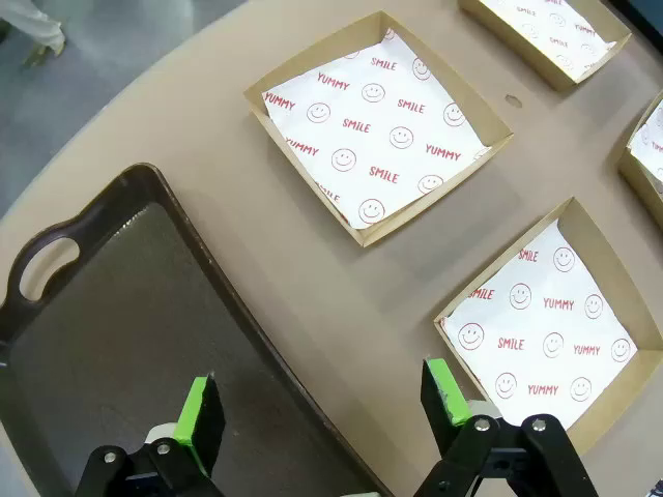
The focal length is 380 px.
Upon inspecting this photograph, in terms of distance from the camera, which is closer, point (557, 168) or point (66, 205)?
point (557, 168)

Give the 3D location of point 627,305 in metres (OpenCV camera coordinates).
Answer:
(0.223, 0.037, 0.212)

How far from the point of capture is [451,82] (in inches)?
9.78

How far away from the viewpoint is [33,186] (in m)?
0.30

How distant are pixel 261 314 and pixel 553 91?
30.2cm

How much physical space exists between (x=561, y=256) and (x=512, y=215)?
0.154 ft

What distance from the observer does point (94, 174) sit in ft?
0.94

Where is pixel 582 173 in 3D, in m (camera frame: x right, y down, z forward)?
(0.207, -0.066, 0.248)

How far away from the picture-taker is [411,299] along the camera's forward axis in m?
0.24

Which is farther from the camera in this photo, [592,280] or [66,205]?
[66,205]

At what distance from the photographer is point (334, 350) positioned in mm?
244

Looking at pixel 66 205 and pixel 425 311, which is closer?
pixel 425 311

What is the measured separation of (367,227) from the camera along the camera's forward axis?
0.834 ft

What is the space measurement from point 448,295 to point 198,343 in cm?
17.4

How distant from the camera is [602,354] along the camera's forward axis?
216 millimetres

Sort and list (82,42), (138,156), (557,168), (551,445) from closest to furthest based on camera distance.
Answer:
(551,445), (557,168), (138,156), (82,42)

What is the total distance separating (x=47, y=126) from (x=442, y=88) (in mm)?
1371

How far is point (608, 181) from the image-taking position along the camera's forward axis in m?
0.24

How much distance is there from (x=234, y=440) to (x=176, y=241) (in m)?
0.15

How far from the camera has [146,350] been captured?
0.820 ft

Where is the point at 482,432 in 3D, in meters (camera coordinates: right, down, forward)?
(0.042, 0.047, 0.087)

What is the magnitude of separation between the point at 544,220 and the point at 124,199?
307mm

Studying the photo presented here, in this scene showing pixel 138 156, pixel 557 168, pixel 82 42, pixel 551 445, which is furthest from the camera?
pixel 82 42
